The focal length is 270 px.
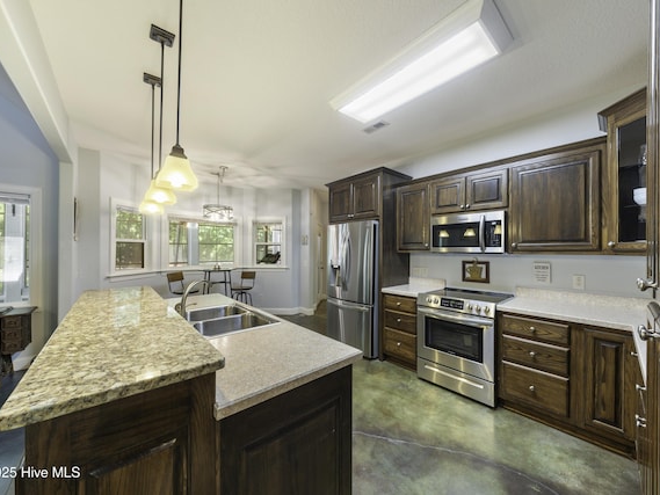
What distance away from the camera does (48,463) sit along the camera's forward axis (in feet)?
2.10

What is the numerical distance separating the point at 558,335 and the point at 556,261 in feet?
2.67

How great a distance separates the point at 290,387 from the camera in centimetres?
98

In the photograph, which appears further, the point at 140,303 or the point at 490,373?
the point at 490,373

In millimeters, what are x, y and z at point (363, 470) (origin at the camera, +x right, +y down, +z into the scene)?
(220, 1394, 1678)

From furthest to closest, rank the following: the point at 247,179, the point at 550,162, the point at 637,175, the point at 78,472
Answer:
the point at 247,179, the point at 550,162, the point at 637,175, the point at 78,472

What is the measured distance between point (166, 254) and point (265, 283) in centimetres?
183

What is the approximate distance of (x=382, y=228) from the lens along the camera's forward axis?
10.7 ft

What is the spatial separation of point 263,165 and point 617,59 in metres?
3.74

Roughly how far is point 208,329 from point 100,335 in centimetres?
97

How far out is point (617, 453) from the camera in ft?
5.52

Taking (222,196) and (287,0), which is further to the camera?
(222,196)

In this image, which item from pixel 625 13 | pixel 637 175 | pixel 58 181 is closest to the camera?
pixel 625 13

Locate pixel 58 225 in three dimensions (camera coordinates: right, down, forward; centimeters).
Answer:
(-310, -26, 330)

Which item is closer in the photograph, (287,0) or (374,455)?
(287,0)

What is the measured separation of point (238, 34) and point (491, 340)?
2.86 meters

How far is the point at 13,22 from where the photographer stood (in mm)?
1345

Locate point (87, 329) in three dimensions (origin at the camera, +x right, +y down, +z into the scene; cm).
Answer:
(-94, 32, 111)

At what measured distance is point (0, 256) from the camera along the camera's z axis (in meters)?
3.15

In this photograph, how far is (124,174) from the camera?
414 centimetres

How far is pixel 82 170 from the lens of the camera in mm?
3677

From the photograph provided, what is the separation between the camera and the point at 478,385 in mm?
2285

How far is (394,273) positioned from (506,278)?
123cm
